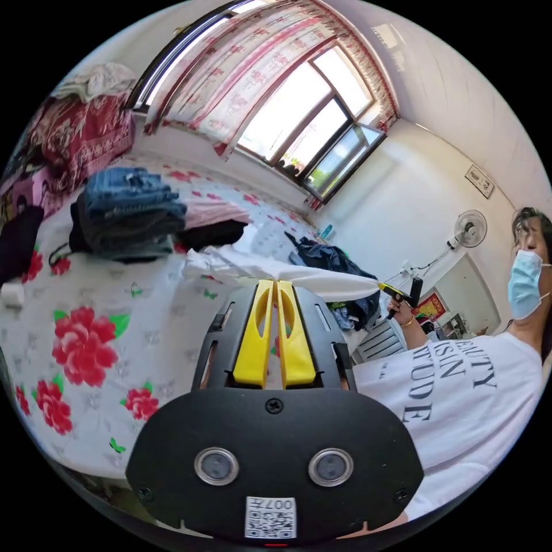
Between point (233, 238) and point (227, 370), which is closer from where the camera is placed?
point (227, 370)

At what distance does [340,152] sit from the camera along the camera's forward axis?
2.03m

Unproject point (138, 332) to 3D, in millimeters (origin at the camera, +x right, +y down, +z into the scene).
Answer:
(-369, 138, 320)

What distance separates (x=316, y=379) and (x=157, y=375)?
42.8 cm

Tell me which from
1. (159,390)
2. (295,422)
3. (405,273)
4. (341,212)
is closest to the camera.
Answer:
(295,422)

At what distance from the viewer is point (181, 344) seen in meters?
0.38

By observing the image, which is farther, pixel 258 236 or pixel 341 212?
pixel 341 212

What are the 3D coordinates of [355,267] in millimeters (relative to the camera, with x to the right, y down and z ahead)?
(725, -126, 1419)

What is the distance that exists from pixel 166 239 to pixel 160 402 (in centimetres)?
55.6

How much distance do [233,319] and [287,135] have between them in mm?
2578

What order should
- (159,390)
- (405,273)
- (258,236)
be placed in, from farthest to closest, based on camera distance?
(405,273), (258,236), (159,390)

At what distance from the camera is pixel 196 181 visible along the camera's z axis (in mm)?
1168

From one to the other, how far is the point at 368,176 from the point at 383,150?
549 mm

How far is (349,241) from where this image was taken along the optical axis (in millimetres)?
2299

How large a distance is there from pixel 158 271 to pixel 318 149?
280.5 centimetres

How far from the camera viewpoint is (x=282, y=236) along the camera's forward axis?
4.660ft

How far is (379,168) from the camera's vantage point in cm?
182.2

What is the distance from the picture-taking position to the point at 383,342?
189.5cm

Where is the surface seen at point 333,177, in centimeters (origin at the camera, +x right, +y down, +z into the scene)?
(90.9, -166.6, 223.7)

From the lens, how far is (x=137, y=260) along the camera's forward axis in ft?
1.44

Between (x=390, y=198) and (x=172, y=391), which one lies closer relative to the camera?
(x=172, y=391)

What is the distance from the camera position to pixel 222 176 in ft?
5.20

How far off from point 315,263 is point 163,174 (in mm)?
1463
